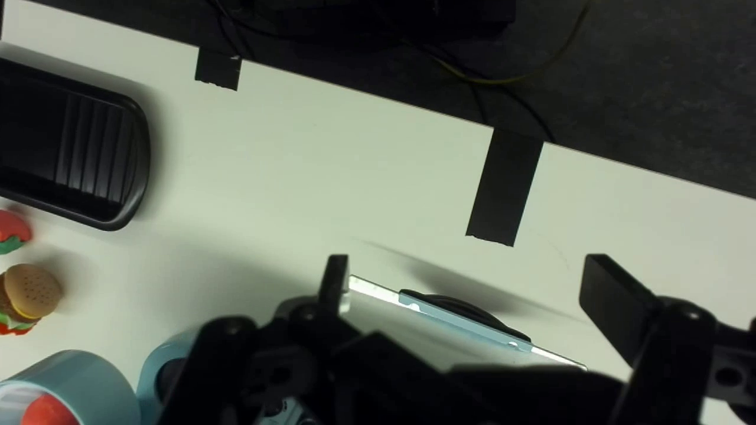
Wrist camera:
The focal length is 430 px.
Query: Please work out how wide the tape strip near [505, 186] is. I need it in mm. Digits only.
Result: 50
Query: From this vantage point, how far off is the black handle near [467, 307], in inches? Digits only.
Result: 18.1
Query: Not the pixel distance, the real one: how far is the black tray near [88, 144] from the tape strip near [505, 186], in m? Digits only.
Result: 0.467
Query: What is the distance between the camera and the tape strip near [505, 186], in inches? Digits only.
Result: 17.2
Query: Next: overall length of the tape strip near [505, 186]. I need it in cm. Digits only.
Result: 11.2
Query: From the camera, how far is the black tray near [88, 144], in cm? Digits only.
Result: 49.6
